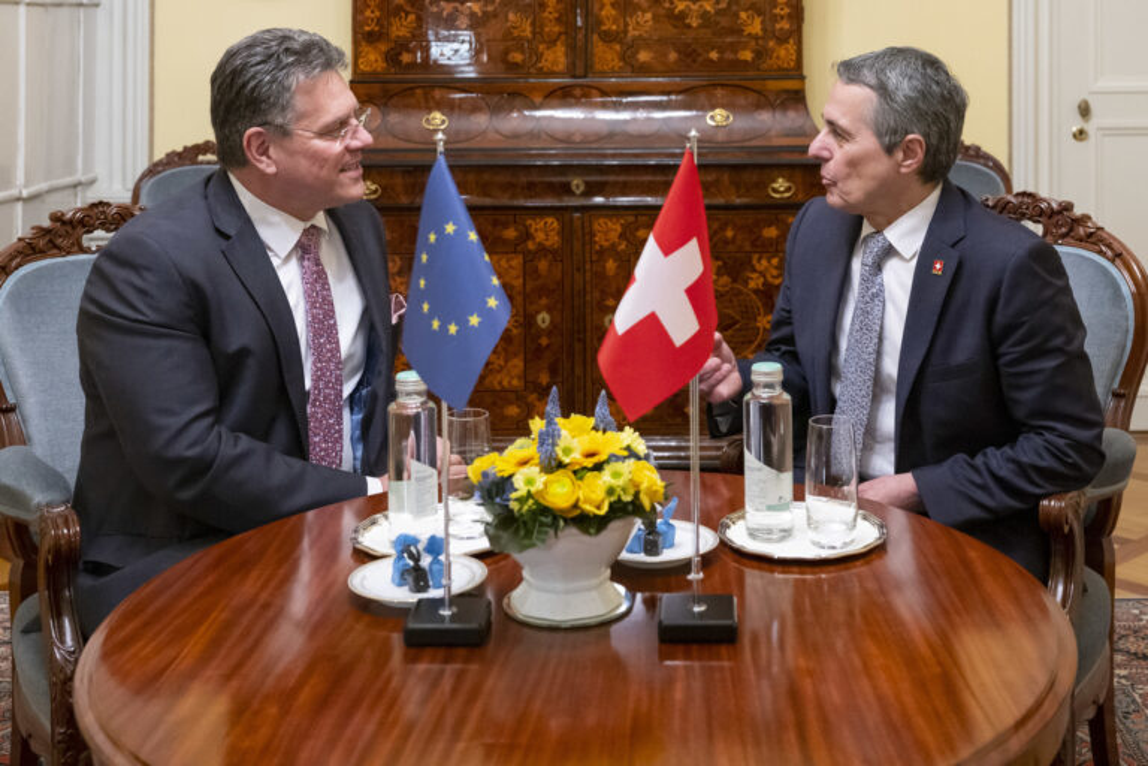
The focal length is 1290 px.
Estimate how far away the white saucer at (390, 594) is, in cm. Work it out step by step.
Opposite edges: (346, 582), (485, 579)
Real span ≈ 15.8 cm
Apparent span = √((485 - 346)² + (582 - 579)²) = 139 px
Distance = focal length × real span / apparent span = 1290 × 15.8 / 139 = 146.6 cm
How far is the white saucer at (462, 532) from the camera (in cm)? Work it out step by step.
Opposite edges: (351, 538), (486, 535)
Real span ≈ 17.2 cm
Apparent span = √((486 - 351)² + (538 - 535)²) = 135 px
Distance = focal length × real span / apparent span = 1290 × 17.2 / 135 = 164.4 cm
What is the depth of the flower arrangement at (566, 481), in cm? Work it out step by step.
Opposite edges: (476, 494), (643, 440)
Real span ≈ 17.4 cm
Apparent span = √((643 - 476)² + (494 - 440)²) = 176 px
Distance = focal length × real span / apparent span = 1290 × 17.4 / 176 = 127.5 cm
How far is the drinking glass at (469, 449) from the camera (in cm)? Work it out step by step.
Opposite edges: (468, 407), (471, 540)
Real span ≈ 17.4 cm
Apparent span = √((471 - 468)² + (540 - 407)²) = 133 px
Distance = focal length × real span / apparent span = 1290 × 17.4 / 133 = 168.8 cm
